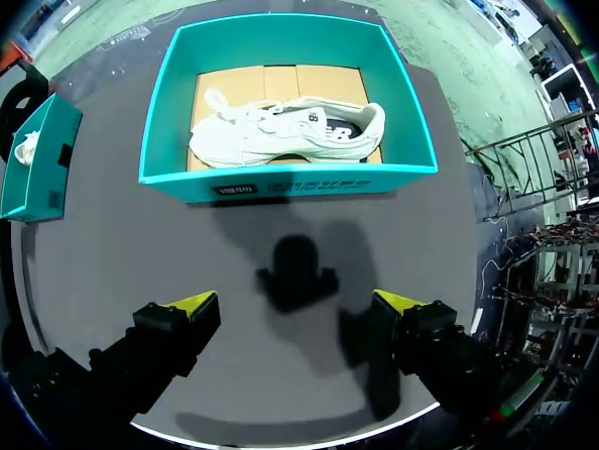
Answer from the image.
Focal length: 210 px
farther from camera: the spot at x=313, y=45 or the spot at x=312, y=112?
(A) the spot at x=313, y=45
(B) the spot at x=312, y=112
A
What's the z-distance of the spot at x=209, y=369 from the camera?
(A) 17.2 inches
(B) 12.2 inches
B
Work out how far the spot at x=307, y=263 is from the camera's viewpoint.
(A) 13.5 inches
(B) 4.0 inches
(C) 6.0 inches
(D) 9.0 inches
A
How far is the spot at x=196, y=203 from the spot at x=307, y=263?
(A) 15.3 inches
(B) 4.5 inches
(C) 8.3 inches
C
